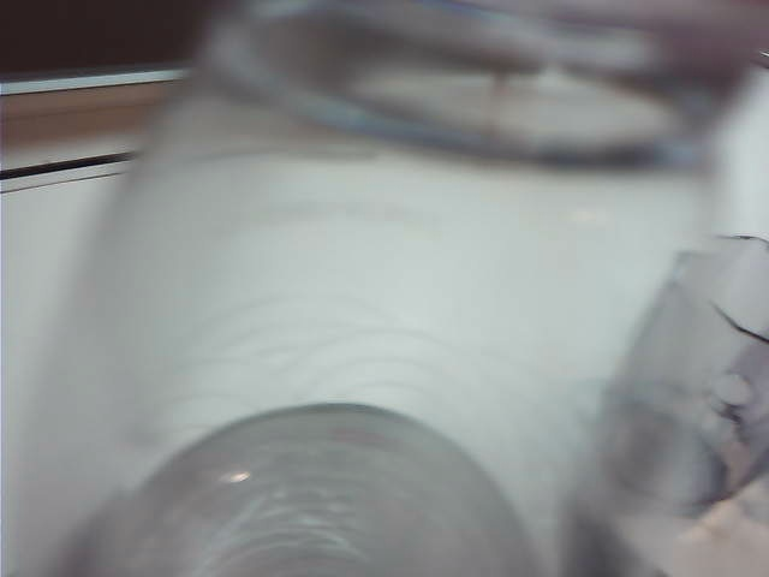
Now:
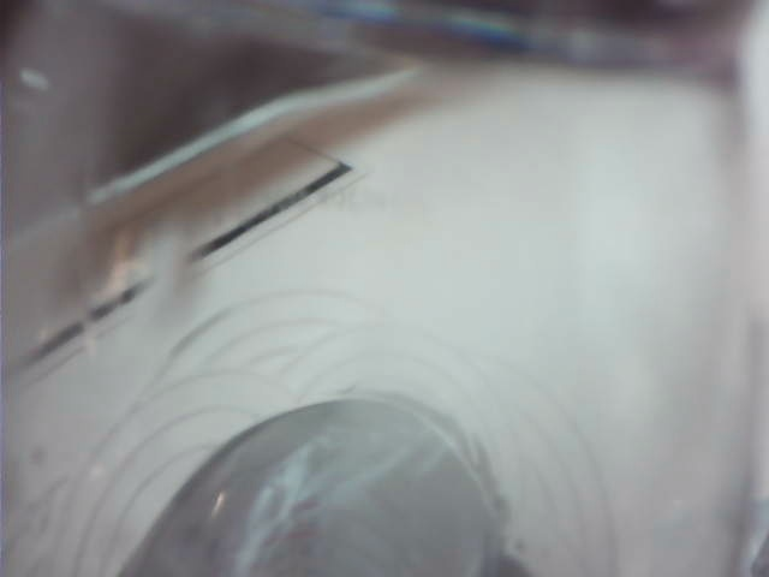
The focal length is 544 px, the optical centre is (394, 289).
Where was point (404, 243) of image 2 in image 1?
[410, 182]
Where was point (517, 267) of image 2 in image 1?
[491, 220]
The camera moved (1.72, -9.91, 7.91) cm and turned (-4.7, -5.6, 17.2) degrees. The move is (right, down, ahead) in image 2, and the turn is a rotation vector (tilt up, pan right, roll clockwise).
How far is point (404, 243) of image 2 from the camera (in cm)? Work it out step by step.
In image 1: (410, 182)
Lens distortion: small
With the camera's turn undone = (410, 182) rotated by (4.7, 5.6, -17.2) degrees = (424, 127)
Disparity in y = 127 − 243 = -116 px
Pixels from centre = 127 − 289 = -162 px
Depth = (focal length × move down − pixels from centre × move ahead) / disparity = (544 × (-9.91) − (-162) × 7.91) / (-116) = (-5391.04 − (-1281.42)) / (-116) = -4109.62 / (-116) = 35.4 cm
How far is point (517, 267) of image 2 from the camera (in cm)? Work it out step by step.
In image 1: (491, 220)
Lens distortion: small
With the camera's turn undone = (491, 220) rotated by (4.7, 5.6, -17.2) degrees = (516, 138)
Disparity in y = 138 − 267 = -129 px
Pixels from centre = 138 − 289 = -151 px
Depth = (focal length × move down − pixels from centre × move ahead) / disparity = (544 × (-9.91) − (-151) × 7.91) / (-129) = (-5391.04 − (-1194.41)) / (-129) = -4196.63 / (-129) = 32.5 cm
